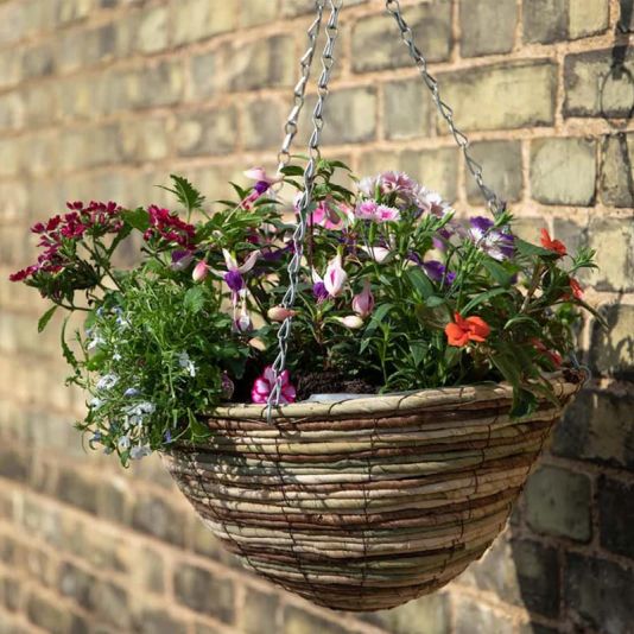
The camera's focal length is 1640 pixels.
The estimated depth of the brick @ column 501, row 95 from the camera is 1.8 meters.
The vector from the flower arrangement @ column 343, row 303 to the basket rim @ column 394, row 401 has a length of 0.2 meters.
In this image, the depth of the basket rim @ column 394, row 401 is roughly 1.3 meters.
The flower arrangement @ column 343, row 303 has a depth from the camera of 1.5 meters.
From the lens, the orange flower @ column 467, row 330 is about 1.3 meters away.
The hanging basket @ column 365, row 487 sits 1.4 meters from the camera.
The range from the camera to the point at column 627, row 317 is 1.7 meters.
